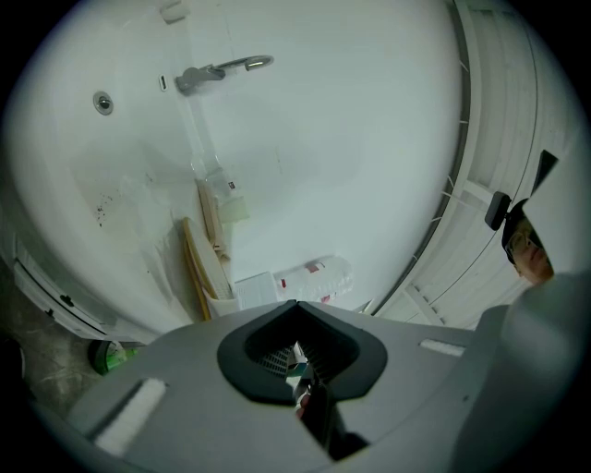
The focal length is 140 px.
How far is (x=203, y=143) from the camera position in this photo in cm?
35.5

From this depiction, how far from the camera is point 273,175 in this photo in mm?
513

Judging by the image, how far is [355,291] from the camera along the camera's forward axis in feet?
4.993

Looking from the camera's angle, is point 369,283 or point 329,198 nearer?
point 329,198

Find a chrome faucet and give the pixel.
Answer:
[218,73]

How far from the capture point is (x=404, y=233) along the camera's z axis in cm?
112.8

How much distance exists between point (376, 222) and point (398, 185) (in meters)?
0.285

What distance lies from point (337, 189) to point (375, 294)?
6.793 feet

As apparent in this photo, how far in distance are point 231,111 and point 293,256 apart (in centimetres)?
73.8

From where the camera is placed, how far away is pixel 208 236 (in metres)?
0.308

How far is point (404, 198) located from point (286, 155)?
0.893m

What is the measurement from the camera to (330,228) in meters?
0.775

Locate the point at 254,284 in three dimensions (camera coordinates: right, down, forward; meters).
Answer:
(-0.242, 0.292, 0.777)

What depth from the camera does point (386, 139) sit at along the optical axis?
0.542 metres

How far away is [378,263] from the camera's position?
4.200ft

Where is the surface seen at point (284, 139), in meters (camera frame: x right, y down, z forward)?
(-0.038, -0.344, 0.444)

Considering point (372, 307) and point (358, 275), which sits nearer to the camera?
point (358, 275)
